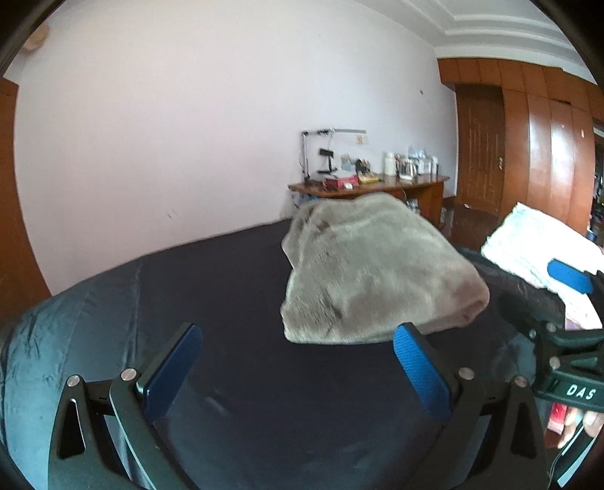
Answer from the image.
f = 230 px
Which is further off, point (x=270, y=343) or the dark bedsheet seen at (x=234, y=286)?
the dark bedsheet seen at (x=234, y=286)
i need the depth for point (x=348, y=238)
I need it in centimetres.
28.3 cm
